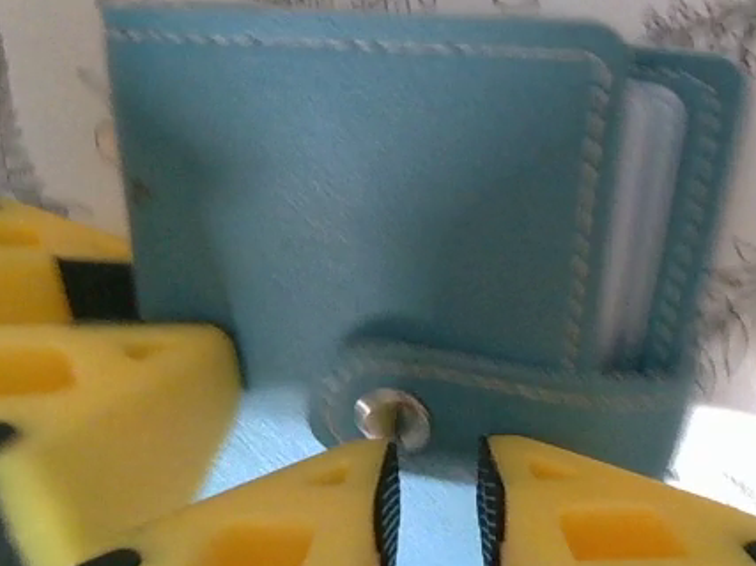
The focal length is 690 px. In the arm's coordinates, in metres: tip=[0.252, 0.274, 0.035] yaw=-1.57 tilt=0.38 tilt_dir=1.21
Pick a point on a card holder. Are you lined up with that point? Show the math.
Card holder: at (450, 211)
Going straight down, the gripper lands at: (442, 462)
Error right in the image ≈ 0.001 m
Error up in the image ≈ 0.037 m
Image right, in the arm's axes = (cos(yaw), sin(yaw)) = (cos(-1.57), sin(-1.57)) = (0.001, -1.000)
Image up, in the arm's axes = (-sin(yaw), cos(yaw)) = (1.000, 0.001)
Move = error right × image right + error up × image up = 0.001 × (0.001, -1.000) + 0.037 × (1.000, 0.001) = (0.037, -0.001) m
Target = tip + move = (0.252, 0.274) + (0.037, -0.001) = (0.289, 0.273) m
Length of the move = √(0.037² + (-0.001)²) = 0.037 m
Lined up (within 0.02 m)? 0.037 ≥ 0.02, so no
